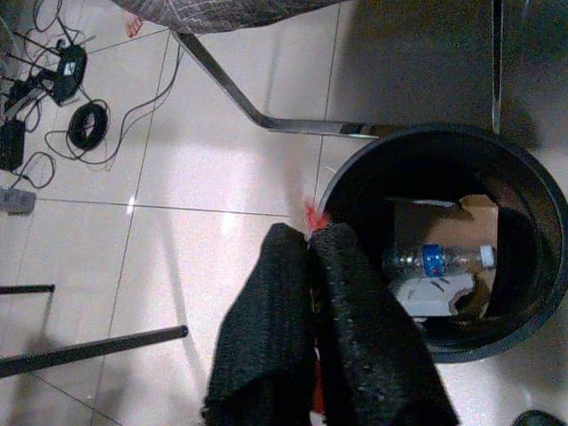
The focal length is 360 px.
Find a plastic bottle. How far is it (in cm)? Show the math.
Pixel: (429, 259)
Edge pixels: (437, 244), (439, 276)
Size in the image = √((439 − 437)² + (276 − 244)²) = 32 px
Physical size ≈ 4.7 cm
Distance from the camera = focal length × physical size ÷ size in the image = 360 × 4.7 ÷ 32 = 52.9 cm
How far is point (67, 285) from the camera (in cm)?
107.7
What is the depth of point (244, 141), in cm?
82.0
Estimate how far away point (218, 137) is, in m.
0.862
